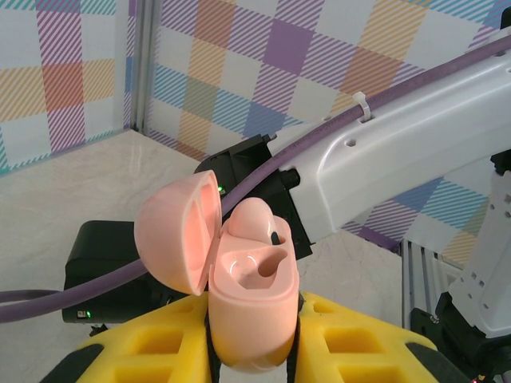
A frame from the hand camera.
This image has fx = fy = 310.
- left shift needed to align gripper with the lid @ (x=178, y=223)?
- Yes.
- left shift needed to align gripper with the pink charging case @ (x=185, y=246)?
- Yes.
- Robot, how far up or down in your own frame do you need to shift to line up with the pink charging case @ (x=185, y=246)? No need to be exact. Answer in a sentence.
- Viewed through the wrist-mounted camera, the pink charging case @ (x=185, y=246) is displaced vertically from the gripper's boresight by 3 cm up.
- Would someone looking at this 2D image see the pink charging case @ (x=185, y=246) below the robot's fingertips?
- No.
